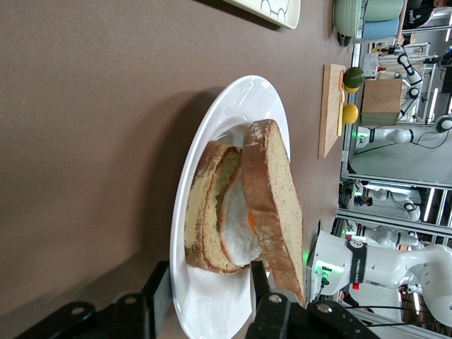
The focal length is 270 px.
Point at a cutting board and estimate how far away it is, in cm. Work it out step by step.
Location: (333, 72)
Endpoints: (329, 150), (334, 64)
Size in pixels = √((334 − 329)² + (150 − 64)²) = 86 px
Actual size ≈ 23.6 cm
Depth = focal length × actual size / size in pixels = 270 × 23.6 / 86 = 74.1 cm
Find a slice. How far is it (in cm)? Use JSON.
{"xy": [269, 186], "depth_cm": 17.8}
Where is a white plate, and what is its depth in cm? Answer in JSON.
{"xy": [212, 301], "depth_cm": 22.5}
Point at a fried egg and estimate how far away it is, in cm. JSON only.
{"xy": [241, 246], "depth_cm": 22.6}
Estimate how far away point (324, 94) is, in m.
0.67
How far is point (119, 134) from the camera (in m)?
0.14
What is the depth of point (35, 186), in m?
0.11
